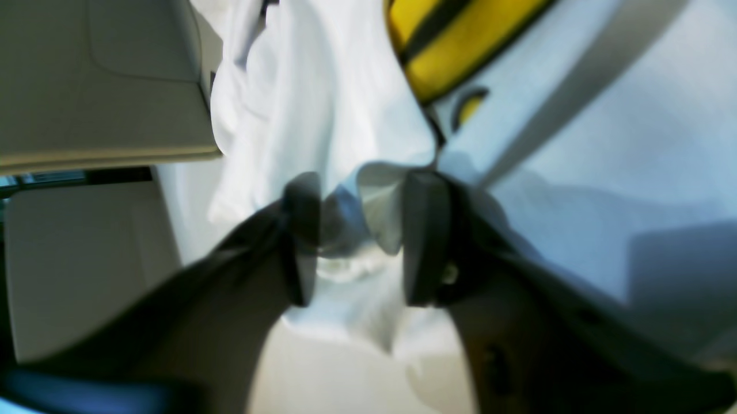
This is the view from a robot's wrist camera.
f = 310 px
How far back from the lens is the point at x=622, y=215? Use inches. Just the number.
2.8
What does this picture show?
A close-up from a robot's wrist or hand-held gripper shows dark, blurry gripper fingers at a piece of pale, rumpled fabric lying on a light surface.
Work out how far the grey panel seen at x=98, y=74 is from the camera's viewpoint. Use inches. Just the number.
12.7
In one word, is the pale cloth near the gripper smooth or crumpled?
Crumpled
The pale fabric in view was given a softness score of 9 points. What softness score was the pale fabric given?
The pale fabric was given a softness score of 9 points.
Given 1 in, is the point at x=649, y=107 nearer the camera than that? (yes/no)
No
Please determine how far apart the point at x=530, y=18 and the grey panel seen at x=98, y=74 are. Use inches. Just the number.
16.5
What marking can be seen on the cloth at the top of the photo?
It has a bold yellow design with black stripes or outlines.
